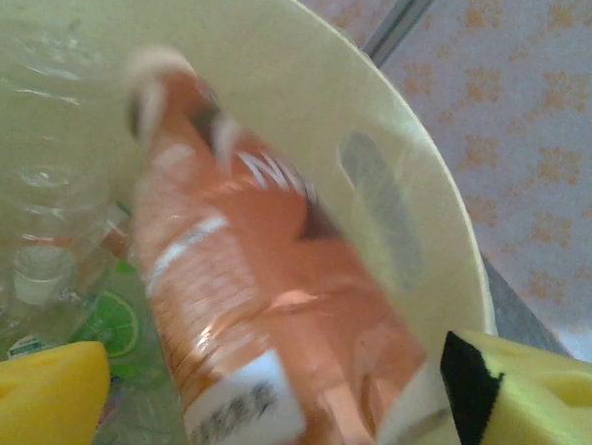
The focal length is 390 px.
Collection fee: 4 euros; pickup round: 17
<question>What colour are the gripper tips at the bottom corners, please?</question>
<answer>Yellow</answer>
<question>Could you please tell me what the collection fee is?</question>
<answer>The collection fee is 4 euros.</answer>
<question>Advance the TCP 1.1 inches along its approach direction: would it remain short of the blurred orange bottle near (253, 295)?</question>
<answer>No</answer>
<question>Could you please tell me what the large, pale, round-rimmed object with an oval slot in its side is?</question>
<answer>A bin or tub</answer>
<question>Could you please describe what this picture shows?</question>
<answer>A blurred orange bottle is held over a pale yellow bin containing clear plastic bottles, with yellow gripper tips at the lower edges and a patterned surface outside the bin.</answer>
